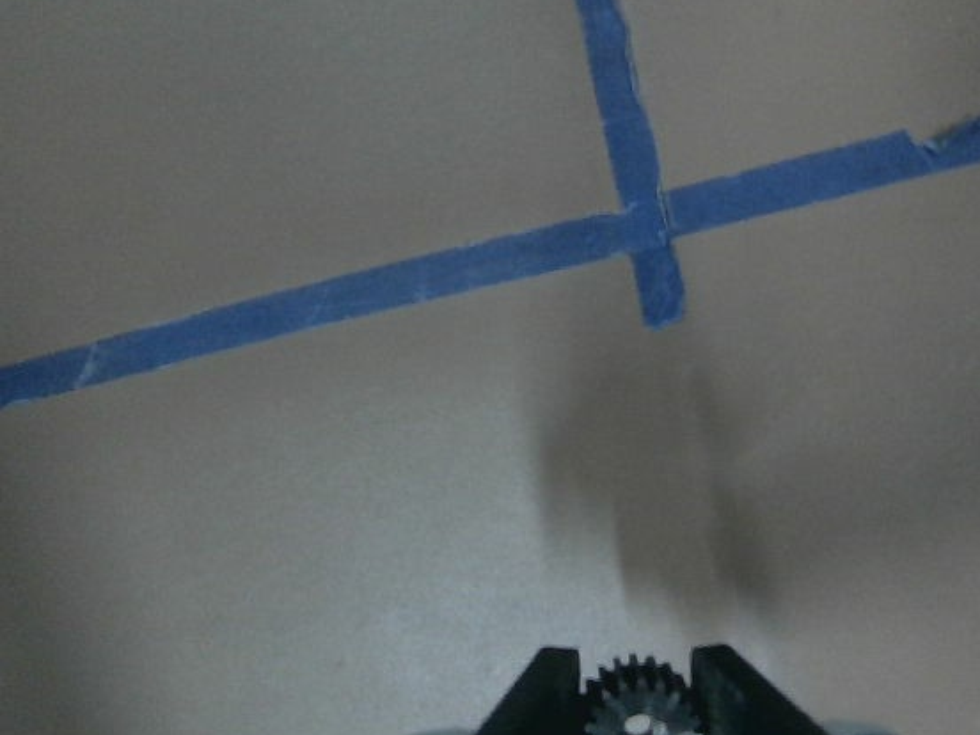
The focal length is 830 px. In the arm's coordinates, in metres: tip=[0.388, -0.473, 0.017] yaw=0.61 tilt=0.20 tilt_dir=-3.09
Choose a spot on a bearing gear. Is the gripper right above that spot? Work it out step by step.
Bearing gear: at (641, 730)
Spot straight below the gripper: (643, 648)
Error right in the image ≈ 0.004 m
Error up in the image ≈ 0.000 m
Image right, in the arm's axes = (cos(yaw), sin(yaw)) = (cos(0.61), sin(0.61)) = (0.820, 0.573)
Image up, in the arm's axes = (-sin(yaw), cos(yaw)) = (-0.573, 0.820)
Move = error right · image right + error up · image up = 0.004 · (0.820, 0.573) + 0.000 · (-0.573, 0.820) = (0.003, 0.002) m
Target = tip + move = (0.388, -0.473) + (0.003, 0.002) = (0.391, -0.471) m
Distance to move = √(0.003² + 0.002²) = 0.004 m
Lined up (within 0.02 m)? 0.004 < 0.02, so yes
